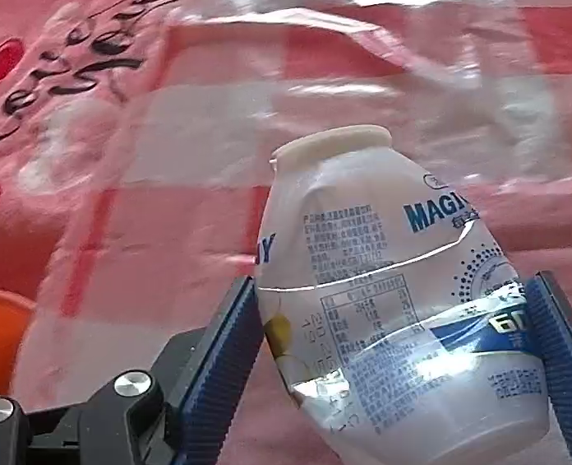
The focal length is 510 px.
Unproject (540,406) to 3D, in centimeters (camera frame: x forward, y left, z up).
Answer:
(8.6, -4.8, -3.6)

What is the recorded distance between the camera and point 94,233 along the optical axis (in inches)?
7.17

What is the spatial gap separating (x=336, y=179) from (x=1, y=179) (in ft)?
1.079

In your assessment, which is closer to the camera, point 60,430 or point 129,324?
point 60,430

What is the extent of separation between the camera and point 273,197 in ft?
0.415

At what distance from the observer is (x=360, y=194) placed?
120 mm

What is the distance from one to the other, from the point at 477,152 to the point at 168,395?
13.3 cm

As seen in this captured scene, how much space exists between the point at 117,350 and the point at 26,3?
0.629 metres

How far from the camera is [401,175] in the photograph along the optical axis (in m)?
0.121

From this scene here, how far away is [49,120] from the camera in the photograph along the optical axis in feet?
1.261

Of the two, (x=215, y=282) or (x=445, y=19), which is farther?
(x=445, y=19)

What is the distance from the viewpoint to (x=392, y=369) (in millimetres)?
95

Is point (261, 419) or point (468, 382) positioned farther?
point (261, 419)

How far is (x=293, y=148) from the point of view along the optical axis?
13.1cm

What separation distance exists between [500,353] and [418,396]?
1.9 centimetres

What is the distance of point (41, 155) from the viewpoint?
356 millimetres

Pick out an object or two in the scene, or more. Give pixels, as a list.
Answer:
- crumpled clear plastic bottle (393, 318)

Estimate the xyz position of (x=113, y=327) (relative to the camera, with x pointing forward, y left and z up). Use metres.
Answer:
(0.158, 0.058, -0.032)
